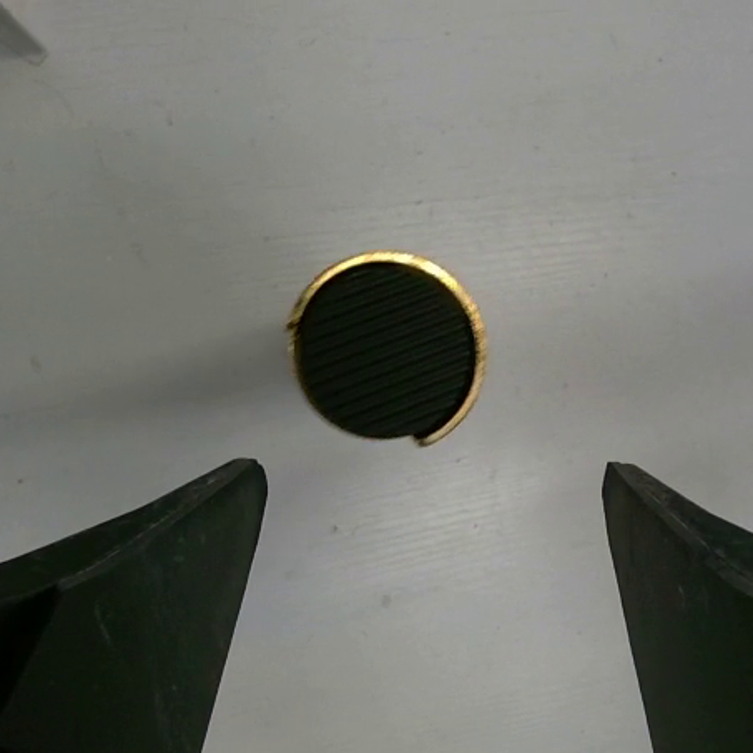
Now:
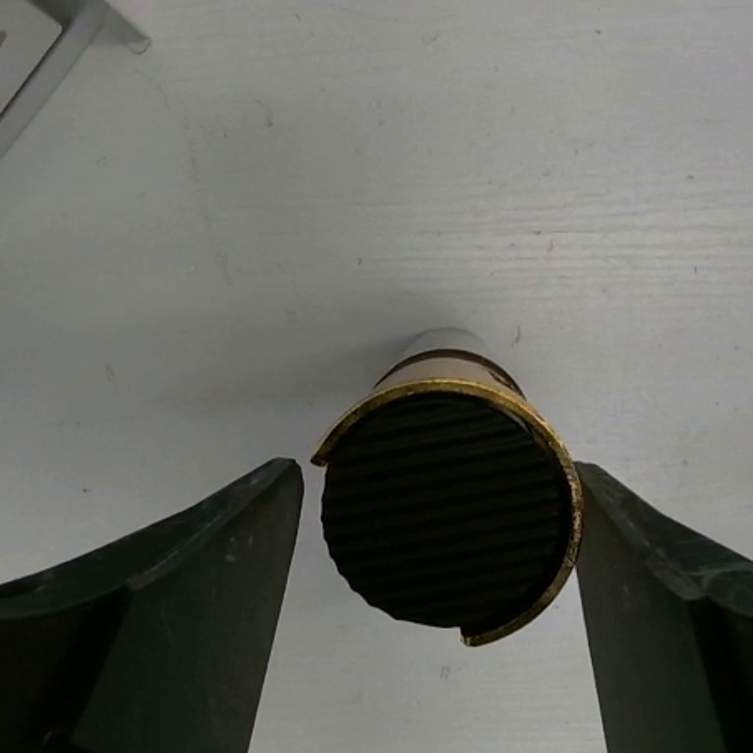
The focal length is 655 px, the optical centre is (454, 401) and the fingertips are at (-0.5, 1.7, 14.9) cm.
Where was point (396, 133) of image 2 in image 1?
[286, 126]
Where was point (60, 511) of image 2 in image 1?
out of view
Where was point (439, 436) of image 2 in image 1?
[381, 298]
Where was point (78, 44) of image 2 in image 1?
out of view
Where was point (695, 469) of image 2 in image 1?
[574, 390]
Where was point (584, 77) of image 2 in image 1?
[440, 70]
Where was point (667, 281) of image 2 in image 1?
[529, 235]
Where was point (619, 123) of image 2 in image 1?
[473, 107]
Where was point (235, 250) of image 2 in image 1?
[149, 237]
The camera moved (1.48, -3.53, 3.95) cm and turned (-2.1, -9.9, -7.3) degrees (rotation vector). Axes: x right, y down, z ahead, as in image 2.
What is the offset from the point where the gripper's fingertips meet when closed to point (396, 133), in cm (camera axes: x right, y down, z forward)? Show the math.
In image 1: (286, 126)
Lens distortion: small
Corrected for the turn = (286, 126) rotated by (2.1, 9.9, 7.3) degrees = (438, 92)
Disparity in x = 438 - 396 = 42 px
Pixels from centre = 438 - 454 = -16 px
Depth = (focal length × move right - pixels from centre × move ahead) / disparity = (655 × 1.48 - (-16) × 3.95) / 42 = (969.4 - (-63.2)) / 42 = 1032.6 / 42 = 24.6 cm
Right of the camera = (x - centre x) × depth / focal length = (396 - 454) × 24.6 / 655 = -2.2 cm
Down from the camera = (y - centre y) × depth / focal length = (133 - 401) × 24.6 / 655 = -10.1 cm
From the fingertips = (right, down, depth) - fingertips = (-2.2, -10.1, 24.6) - (-0.5, 1.7, 14.9) = (-1.7, -11.8, 9.7) cm
Between the fingers? no
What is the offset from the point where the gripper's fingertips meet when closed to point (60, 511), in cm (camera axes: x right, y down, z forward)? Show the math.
In image 1: out of view, so can't triangulate
Estimated depth ≈ 27.7 cm
Right of the camera ≈ -16.9 cm
Down from the camera ≈ 4.7 cm
From the fingertips = (right, down, depth) - fingertips = (-16.9, 4.7, 27.7) - (-0.5, 1.7, 14.9) = (-16.4, 3.0, 12.8) cm
Between the fingers? no
